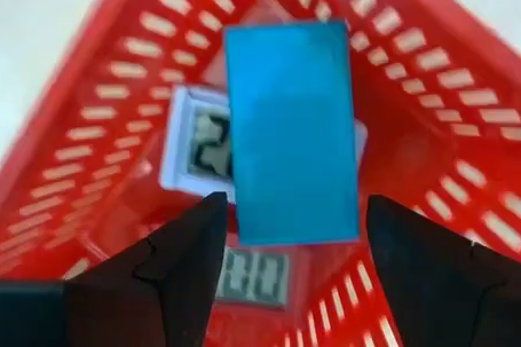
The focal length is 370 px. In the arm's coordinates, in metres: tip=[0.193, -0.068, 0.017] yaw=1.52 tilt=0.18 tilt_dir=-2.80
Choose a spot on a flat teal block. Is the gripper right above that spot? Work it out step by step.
Flat teal block: pixel (291, 131)
Where the gripper would land: (295, 209)
Offset right in the picture ≈ -0.001 m
Offset up in the picture ≈ 0.024 m
Picture right, in the arm's axes = (cos(yaw), sin(yaw)) = (cos(1.52), sin(1.52)) = (0.051, 0.999)
Picture up, in the arm's axes = (-sin(yaw), cos(yaw)) = (-0.999, 0.051)
Move = offset right * picture right + offset up * picture up = -0.001 * (0.051, 0.999) + 0.024 * (-0.999, 0.051) = (-0.024, 0.000) m
Target = tip + move = (0.193, -0.068) + (-0.024, 0.000) = (0.169, -0.068) m
Length of the move = sqrt((-0.024)^2 + 0.000^2) = 0.024 m
Lined up (within 0.02 m)? 0.024 >= 0.02, so no
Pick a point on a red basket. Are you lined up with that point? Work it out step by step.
Red basket: pixel (441, 84)
Where the gripper would land: (295, 209)
Offset right in the picture ≈ 0.037 m
Offset up in the picture ≈ 0.037 m
Picture right, in the arm's axes = (cos(yaw), sin(yaw)) = (cos(1.52), sin(1.52)) = (0.051, 0.999)
Picture up, in the arm's axes = (-sin(yaw), cos(yaw)) = (-0.999, 0.051)
Move = offset right * picture right + offset up * picture up = 0.037 * (0.051, 0.999) + 0.037 * (-0.999, 0.051) = (-0.035, 0.039) m
Target = tip + move = (0.193, -0.068) + (-0.035, 0.039) = (0.158, -0.029) m
Length of the move = sqrt((-0.035)^2 + 0.039^2) = 0.052 m
Lined up (within 0.02 m)? 0.052 >= 0.02, so no
